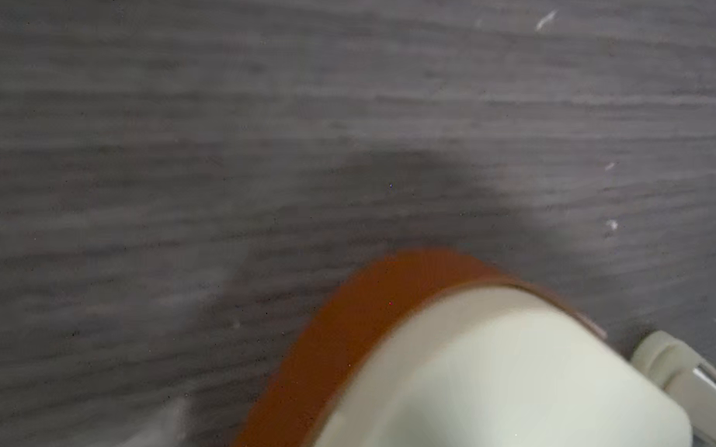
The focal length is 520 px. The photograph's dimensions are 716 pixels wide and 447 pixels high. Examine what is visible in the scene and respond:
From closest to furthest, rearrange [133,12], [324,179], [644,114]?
[133,12], [324,179], [644,114]

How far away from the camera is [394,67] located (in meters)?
0.089

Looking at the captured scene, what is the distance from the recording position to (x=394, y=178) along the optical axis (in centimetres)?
9.5

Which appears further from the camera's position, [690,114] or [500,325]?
[690,114]

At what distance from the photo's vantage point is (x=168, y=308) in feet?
0.264

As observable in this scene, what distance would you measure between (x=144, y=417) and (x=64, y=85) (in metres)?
0.051

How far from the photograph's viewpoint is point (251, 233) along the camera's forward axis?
0.278ft

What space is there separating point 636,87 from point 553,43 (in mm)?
28

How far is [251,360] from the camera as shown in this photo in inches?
3.58

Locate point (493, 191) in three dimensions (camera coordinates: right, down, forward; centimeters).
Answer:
(2.6, -0.5, 10.8)

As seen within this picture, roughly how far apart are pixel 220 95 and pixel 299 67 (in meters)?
0.013

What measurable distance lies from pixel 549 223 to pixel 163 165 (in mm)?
83

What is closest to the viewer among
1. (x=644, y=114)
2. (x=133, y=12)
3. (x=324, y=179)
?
(x=133, y=12)

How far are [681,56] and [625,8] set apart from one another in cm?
2.2

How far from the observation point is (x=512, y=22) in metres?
0.099

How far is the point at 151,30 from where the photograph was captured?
70 mm

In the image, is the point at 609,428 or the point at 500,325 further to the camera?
the point at 609,428

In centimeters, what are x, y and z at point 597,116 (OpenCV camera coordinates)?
(4.9, -2.0, 11.6)

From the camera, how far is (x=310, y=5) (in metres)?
0.079

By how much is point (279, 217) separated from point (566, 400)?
0.058m

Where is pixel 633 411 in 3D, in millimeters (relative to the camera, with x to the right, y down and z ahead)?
(53, 35, 103)

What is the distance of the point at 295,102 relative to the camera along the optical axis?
8.2 centimetres

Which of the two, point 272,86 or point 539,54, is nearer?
point 272,86
